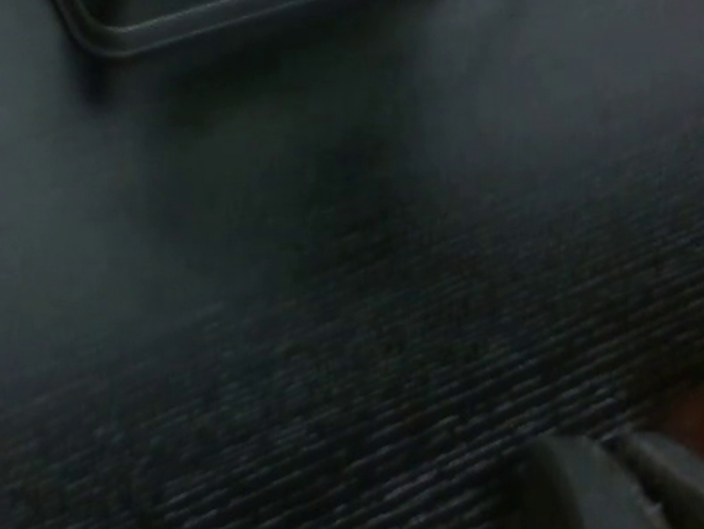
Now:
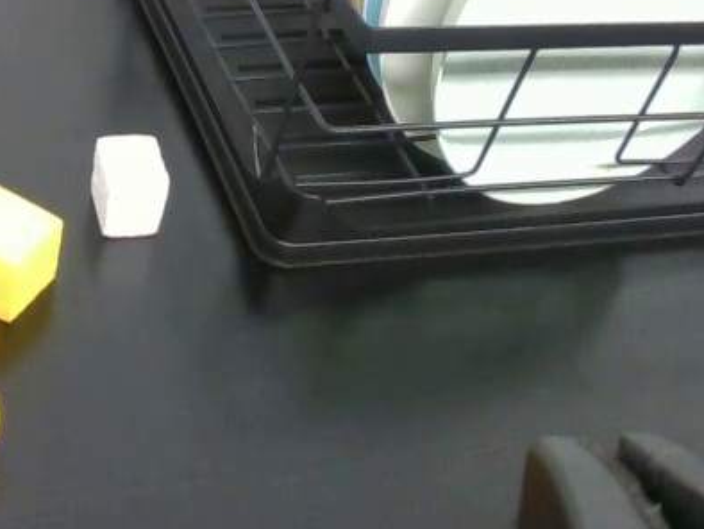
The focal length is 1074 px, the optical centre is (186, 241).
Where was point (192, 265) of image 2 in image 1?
[2, 75]
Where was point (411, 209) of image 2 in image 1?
out of view
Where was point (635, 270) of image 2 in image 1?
out of view
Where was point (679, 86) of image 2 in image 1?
out of view
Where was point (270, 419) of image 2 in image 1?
[120, 273]
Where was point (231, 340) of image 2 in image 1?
[62, 174]
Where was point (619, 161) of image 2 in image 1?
out of view
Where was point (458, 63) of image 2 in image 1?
out of view
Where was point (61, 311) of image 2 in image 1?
out of view
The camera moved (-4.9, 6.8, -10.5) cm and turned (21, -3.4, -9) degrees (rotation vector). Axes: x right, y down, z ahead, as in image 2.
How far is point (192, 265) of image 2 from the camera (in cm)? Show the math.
Same point in image 1: (2, 75)
Lens distortion: small
Without the rotation = (2, 75) rotated by (-21, 3.4, 9) degrees = (63, 450)
Shift in y = 450 − 265 = 185 px
Pixels from centre = 450 − 241 = 209 px
Depth = (focal length × move down − pixels from centre × move ahead) ÷ shift = (1074 × 6.8 − 209 × (-10.5)) ÷ 185 = (7303.2 − (-2194.5)) ÷ 185 = 9497.7 ÷ 185 = 51.3 cm
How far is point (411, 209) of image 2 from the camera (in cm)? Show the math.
Same point in image 1: out of view, so can't triangulate
Estimated depth ≈ 54.9 cm
